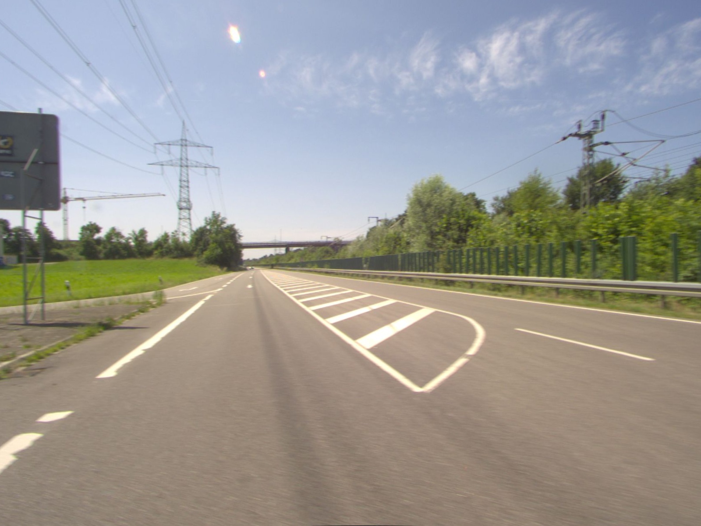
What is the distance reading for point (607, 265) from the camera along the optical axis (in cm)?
1536

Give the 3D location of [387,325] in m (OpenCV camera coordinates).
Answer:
(0.89, 1.40, 10.08)

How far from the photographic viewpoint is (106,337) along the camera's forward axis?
9.47 metres

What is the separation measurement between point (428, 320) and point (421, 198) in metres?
21.5

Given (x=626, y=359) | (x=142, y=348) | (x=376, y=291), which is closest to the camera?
(x=626, y=359)

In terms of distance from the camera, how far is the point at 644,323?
29.6ft

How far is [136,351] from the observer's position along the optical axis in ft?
26.8

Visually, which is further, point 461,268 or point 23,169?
point 461,268

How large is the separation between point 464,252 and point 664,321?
1660 centimetres

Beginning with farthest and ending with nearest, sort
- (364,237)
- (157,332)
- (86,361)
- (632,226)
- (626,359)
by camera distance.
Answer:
(364,237) > (632,226) > (157,332) > (86,361) > (626,359)

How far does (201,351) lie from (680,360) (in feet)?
24.5

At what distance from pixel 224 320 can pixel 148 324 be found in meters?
1.95

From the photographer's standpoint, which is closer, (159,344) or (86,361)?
(86,361)

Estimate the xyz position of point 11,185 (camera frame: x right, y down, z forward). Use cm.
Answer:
(-916, -201, 1194)

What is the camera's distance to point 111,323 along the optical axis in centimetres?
1156

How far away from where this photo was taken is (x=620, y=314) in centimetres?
1060

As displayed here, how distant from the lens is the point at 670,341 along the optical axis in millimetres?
7117

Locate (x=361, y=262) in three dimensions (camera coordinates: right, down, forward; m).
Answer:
(1.10, -0.03, 40.40)

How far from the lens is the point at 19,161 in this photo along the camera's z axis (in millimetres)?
12008

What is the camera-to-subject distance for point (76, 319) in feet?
39.3

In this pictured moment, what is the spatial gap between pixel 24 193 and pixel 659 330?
1565 cm

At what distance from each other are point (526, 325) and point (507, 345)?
2305 millimetres
